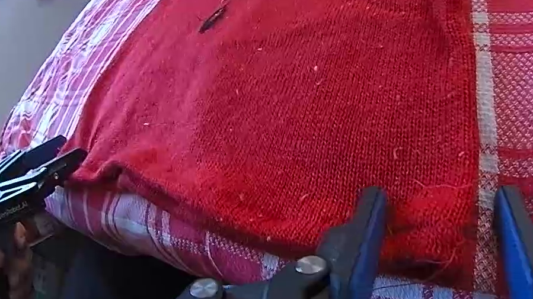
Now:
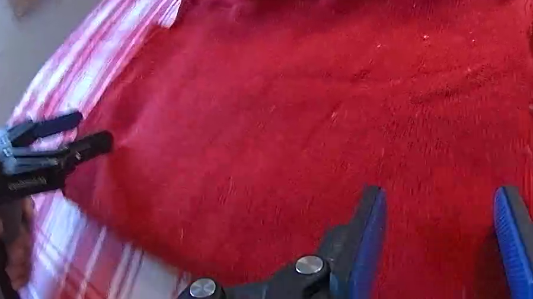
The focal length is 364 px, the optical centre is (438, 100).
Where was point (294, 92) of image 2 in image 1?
out of view
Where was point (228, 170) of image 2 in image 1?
out of view
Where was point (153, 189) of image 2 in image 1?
out of view
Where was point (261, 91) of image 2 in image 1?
out of view
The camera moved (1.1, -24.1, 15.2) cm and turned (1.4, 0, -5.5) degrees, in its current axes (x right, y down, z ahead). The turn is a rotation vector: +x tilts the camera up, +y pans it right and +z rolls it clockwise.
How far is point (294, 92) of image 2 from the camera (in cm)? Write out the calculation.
Match in image 1: out of view, so can't triangulate
Estimated depth: about 21.2 cm
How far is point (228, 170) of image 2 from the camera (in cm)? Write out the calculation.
Match in image 1: out of view, so can't triangulate
Estimated depth: about 17.5 cm
